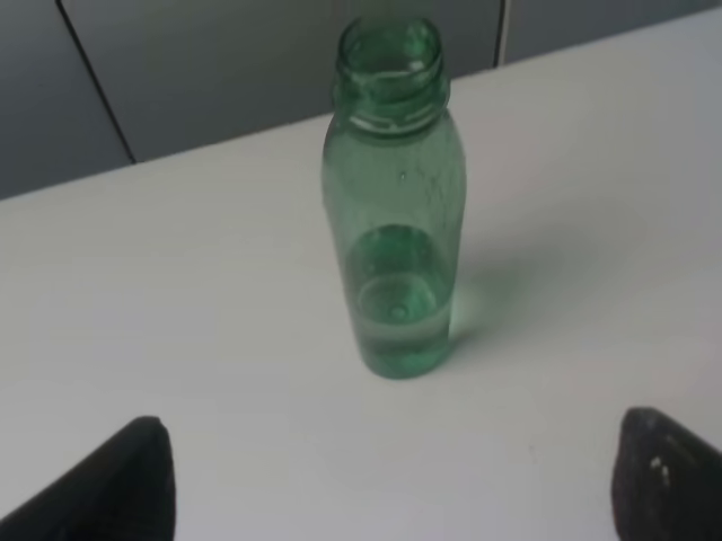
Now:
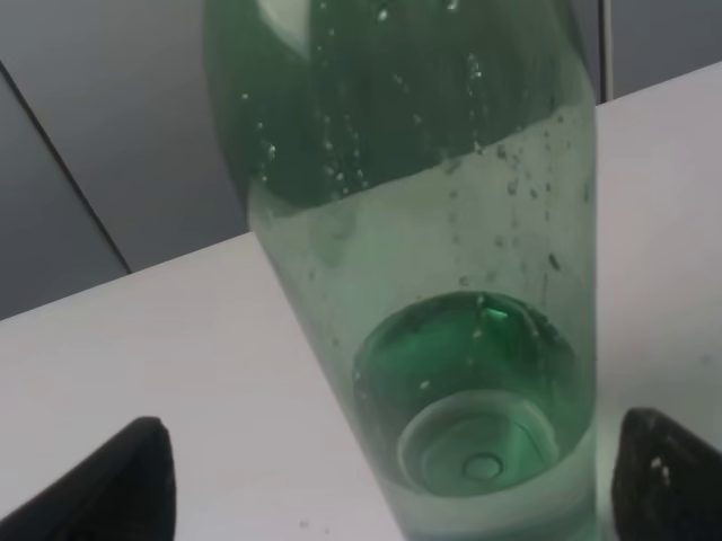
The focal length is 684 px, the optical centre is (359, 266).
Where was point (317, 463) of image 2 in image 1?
[301, 298]
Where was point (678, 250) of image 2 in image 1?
[517, 193]
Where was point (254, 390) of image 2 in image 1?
[259, 252]
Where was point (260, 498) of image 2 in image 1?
[269, 314]
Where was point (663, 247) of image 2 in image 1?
[509, 189]
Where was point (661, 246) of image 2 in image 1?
[508, 188]
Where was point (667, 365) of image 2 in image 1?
[495, 262]
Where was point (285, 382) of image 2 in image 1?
[279, 249]
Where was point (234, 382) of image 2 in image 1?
[246, 245]
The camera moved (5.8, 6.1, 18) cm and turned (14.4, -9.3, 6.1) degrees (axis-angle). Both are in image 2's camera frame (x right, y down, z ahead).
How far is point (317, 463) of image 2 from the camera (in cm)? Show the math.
Same point in image 1: (301, 298)
Lens distortion: small
With the camera's turn undone = (301, 298) rotated by (-14.4, 9.3, -6.1) degrees = (426, 476)
Shift in x = 426 − 317 = 109 px
Pixels from centre = 426 − 359 = 67 px
Depth = (focal length × move right − pixels from centre × move ahead) / shift = (684 × 5.8 − 67 × 18) / 109 = (3967.2 − 1206) / 109 = 2761.2 / 109 = 25.3 cm
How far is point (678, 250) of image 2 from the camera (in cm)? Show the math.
Same point in image 1: (517, 193)
Lens distortion: small
With the camera's turn undone = (517, 193) rotated by (-14.4, 9.3, -6.1) degrees = (640, 343)
Shift in y = 343 − 250 = 93 px
Pixels from centre = 343 − 266 = 77 px
Depth = (focal length × move down − pixels from centre × move ahead) / shift = (684 × 6.1 − 77 × 18) / 93 = (4172.4 − 1386) / 93 = 2786.4 / 93 = 30.0 cm
